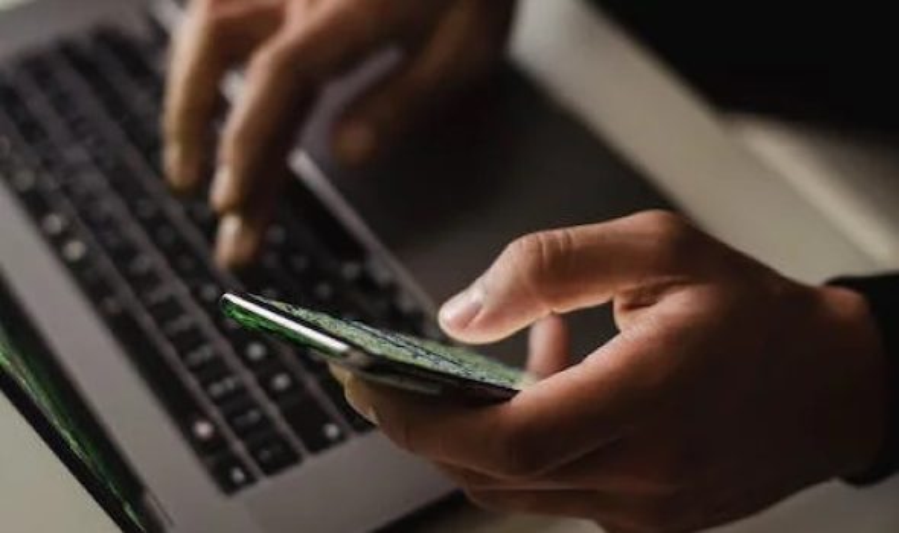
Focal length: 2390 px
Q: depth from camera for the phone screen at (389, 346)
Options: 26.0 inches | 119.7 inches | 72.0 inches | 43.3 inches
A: 26.0 inches
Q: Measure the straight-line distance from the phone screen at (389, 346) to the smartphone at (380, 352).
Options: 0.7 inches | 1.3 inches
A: 1.3 inches
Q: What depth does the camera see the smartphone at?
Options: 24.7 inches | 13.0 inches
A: 24.7 inches
